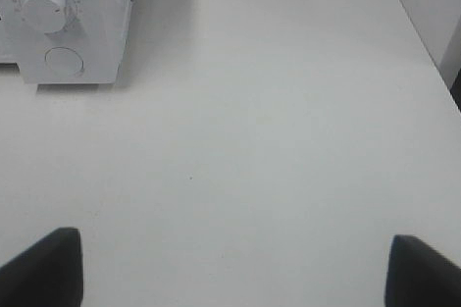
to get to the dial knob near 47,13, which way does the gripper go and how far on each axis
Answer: Left by 16.2 centimeters, up by 2.0 centimeters and forward by 34.5 centimeters
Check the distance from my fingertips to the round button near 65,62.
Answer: 42.1 centimeters
